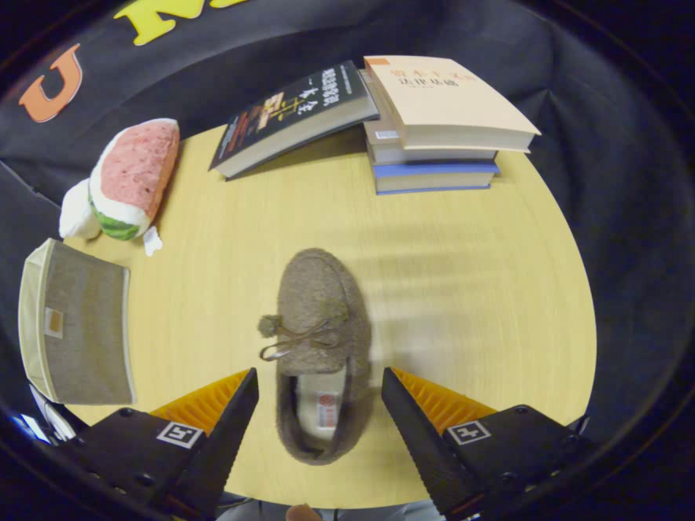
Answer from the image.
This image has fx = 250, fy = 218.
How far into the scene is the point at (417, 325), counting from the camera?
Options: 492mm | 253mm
253mm
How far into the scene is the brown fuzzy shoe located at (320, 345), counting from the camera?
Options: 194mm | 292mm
194mm
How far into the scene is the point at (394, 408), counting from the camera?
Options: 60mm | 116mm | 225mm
116mm
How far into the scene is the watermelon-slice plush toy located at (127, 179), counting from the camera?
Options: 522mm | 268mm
268mm
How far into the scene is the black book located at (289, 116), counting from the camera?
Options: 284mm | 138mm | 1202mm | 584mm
284mm
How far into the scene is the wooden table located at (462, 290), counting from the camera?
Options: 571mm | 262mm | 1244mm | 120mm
262mm
